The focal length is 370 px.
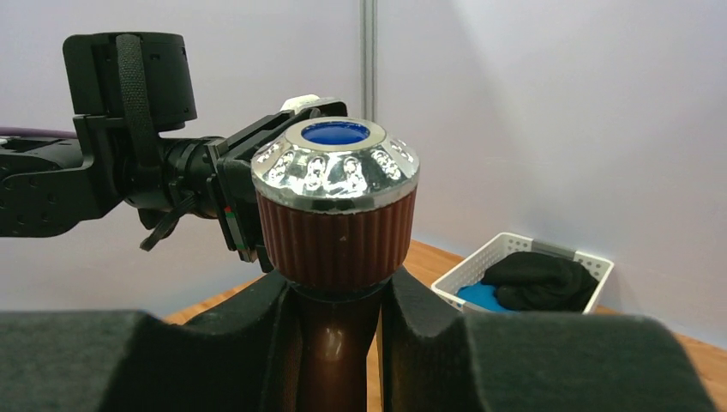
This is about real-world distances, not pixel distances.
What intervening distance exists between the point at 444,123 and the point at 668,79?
0.395 metres

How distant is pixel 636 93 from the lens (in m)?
0.580

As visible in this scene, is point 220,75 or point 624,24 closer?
point 624,24

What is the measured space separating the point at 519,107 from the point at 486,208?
22.3 cm

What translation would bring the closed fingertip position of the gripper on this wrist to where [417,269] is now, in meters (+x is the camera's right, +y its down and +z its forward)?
(0.132, 0.124, 0.653)

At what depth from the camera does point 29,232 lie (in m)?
0.242

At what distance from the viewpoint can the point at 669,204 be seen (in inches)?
22.99

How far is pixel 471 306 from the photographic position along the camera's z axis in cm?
54.0

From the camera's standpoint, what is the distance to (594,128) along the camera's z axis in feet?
2.072

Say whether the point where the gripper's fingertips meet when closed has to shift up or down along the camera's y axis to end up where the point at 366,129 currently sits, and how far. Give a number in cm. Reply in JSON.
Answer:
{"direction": "up", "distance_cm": 3.7}

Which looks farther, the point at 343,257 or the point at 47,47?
the point at 47,47

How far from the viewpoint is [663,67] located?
55.1 cm

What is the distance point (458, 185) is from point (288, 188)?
2.666ft

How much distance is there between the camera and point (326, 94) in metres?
0.866

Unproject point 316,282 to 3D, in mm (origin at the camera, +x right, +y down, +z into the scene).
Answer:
(-10, 18, 83)

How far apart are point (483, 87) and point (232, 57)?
1.633 ft

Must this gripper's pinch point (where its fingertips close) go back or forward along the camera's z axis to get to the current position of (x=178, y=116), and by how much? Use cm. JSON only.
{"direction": "forward", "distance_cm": 10.4}

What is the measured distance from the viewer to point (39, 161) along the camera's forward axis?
234 millimetres

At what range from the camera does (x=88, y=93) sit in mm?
236

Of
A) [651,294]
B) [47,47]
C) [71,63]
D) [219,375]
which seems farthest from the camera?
[651,294]

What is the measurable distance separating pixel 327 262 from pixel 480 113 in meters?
0.765

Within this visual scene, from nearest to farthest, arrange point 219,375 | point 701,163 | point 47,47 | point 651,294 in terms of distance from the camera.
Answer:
point 219,375, point 47,47, point 701,163, point 651,294

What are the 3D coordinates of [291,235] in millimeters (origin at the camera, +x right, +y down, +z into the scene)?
(-14, 7, 77)

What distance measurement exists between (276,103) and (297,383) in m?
0.741

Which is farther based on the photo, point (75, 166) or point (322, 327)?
point (75, 166)

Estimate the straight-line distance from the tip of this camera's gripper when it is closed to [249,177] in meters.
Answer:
0.075

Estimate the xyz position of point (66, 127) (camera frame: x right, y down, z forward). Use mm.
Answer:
(-431, -112, 535)
